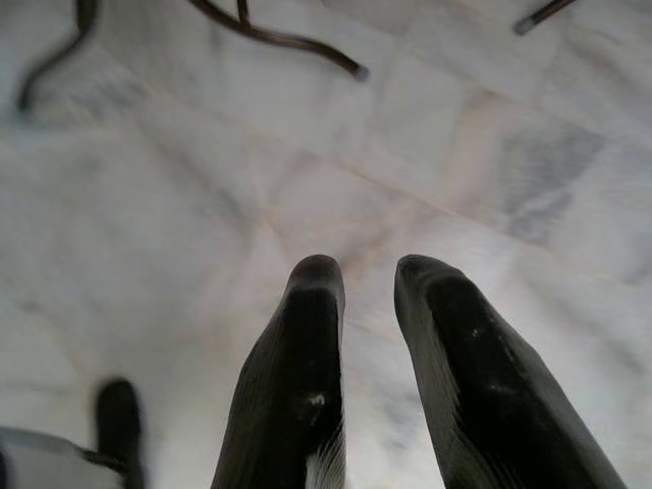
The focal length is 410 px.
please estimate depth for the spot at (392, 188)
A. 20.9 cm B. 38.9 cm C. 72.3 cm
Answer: C.
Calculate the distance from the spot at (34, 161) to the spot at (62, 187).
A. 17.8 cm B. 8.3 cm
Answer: B.
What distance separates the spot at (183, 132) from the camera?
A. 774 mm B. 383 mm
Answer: A.
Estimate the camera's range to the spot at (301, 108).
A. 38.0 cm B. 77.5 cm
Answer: B.
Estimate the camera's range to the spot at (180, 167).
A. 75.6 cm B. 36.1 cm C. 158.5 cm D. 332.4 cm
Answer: A.
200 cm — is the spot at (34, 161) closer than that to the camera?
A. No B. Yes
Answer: B.
